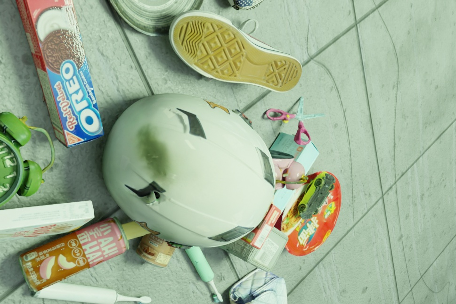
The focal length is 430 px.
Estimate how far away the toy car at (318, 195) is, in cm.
86.5
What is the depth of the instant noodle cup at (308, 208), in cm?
93.6
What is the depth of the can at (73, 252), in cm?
62.7
